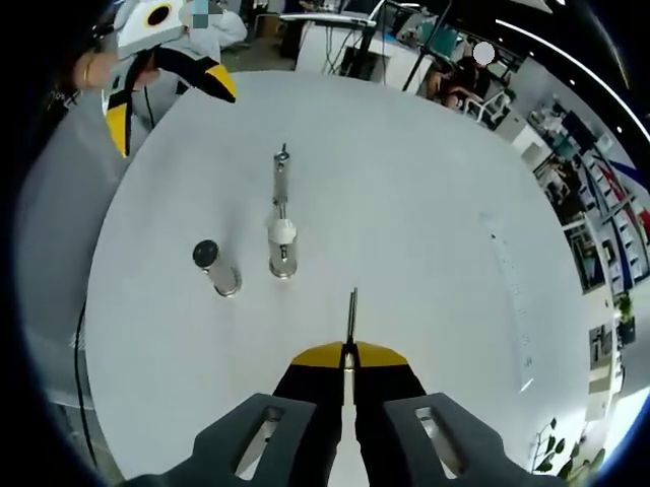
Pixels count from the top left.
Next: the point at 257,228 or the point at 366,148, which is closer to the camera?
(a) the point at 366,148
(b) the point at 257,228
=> b
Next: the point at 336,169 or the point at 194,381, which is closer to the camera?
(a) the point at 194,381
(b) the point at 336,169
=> a
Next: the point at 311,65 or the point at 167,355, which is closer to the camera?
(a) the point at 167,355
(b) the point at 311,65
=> a
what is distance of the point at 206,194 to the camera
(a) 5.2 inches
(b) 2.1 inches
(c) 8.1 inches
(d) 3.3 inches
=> c
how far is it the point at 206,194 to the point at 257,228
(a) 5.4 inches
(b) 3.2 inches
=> b
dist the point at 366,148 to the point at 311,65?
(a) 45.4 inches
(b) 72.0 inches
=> b
